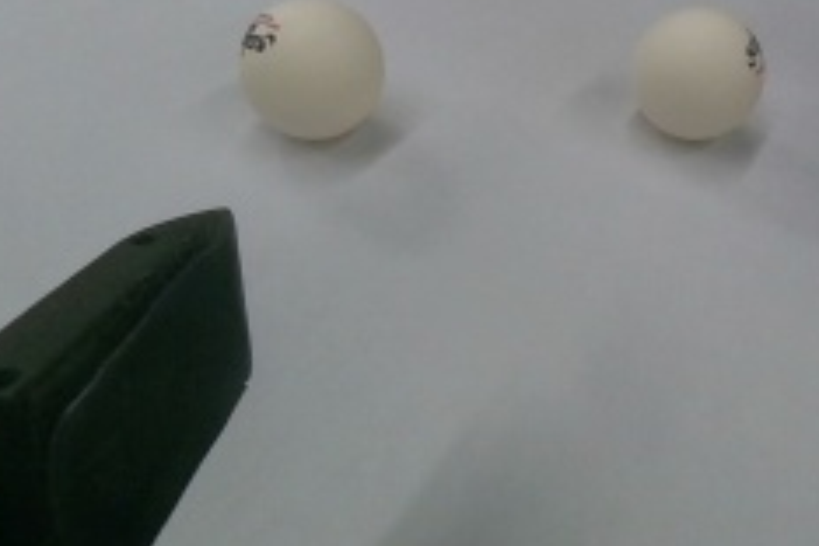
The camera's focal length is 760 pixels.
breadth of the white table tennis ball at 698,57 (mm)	37
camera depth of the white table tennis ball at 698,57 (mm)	215
